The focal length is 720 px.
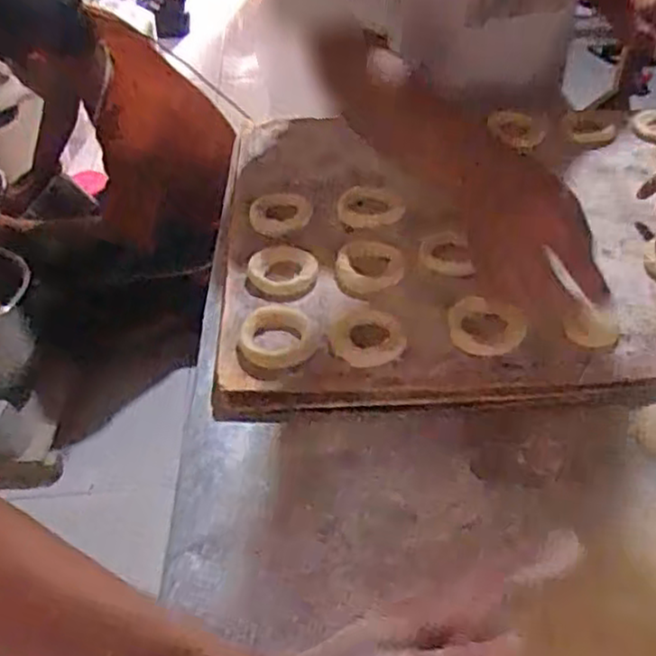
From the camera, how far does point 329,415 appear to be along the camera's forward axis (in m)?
0.576

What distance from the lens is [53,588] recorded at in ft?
1.118

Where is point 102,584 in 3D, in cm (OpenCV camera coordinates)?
(-10.7, 12.2, 34.7)

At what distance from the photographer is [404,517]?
19.73 inches

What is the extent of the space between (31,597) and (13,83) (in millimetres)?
1551

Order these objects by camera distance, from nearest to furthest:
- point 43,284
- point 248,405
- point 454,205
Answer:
point 248,405
point 454,205
point 43,284

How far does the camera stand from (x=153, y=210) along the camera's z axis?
1.684 meters

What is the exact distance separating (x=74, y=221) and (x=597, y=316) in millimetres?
1437

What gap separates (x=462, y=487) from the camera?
20.36 inches

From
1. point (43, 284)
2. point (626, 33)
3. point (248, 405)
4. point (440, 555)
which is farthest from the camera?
point (43, 284)

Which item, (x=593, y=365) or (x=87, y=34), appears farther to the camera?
(x=87, y=34)

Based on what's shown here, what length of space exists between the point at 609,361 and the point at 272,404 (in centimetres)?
28.2

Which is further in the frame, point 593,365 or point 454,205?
point 454,205

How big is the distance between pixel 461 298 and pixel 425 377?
8.6 cm

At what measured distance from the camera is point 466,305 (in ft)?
2.012

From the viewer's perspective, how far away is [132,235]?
173.3 cm

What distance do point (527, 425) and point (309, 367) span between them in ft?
0.590

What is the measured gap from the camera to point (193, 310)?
1765mm

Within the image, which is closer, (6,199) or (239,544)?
(239,544)

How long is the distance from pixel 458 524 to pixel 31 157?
5.030ft

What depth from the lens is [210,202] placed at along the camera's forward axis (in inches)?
64.02

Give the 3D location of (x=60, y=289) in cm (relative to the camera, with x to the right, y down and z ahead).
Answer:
(-65.2, -9.4, 182.1)

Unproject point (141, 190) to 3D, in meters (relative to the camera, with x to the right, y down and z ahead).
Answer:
(-0.418, -0.308, 1.665)
